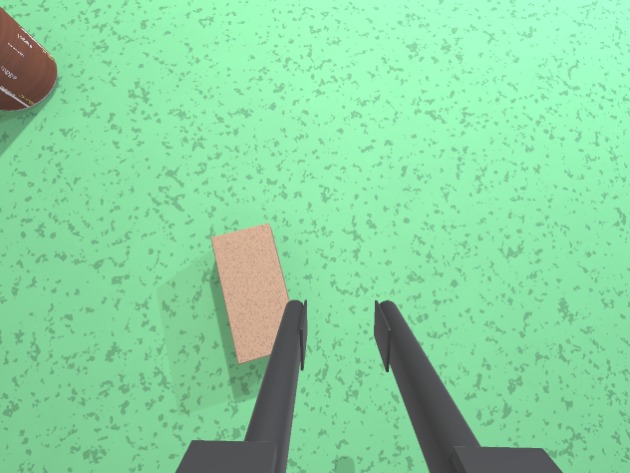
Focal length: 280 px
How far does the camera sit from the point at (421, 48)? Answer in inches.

11.9

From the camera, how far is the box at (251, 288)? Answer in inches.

8.5

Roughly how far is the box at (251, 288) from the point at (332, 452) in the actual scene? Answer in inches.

5.9

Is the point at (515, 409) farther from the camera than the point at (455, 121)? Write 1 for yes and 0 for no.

0

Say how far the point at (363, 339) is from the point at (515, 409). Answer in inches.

5.7

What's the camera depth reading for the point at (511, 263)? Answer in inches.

10.4

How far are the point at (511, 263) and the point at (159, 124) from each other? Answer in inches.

14.3

